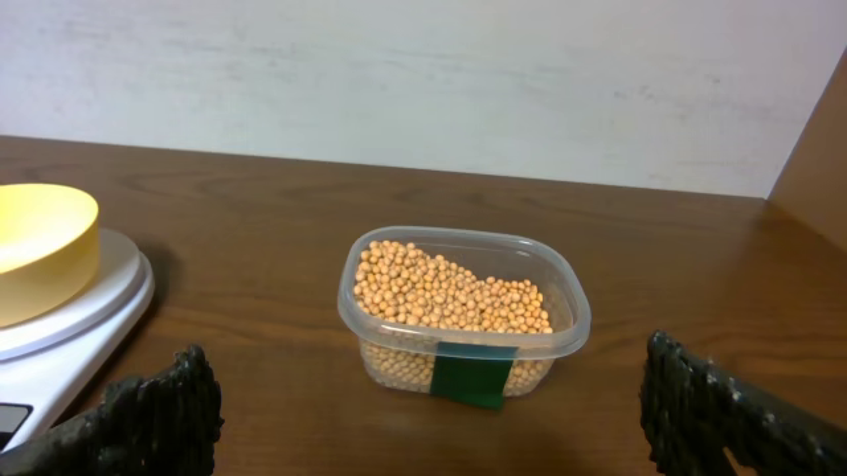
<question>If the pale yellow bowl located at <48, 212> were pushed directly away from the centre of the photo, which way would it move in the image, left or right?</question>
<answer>left</answer>
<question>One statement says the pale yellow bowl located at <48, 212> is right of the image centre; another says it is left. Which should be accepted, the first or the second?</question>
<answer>the second</answer>
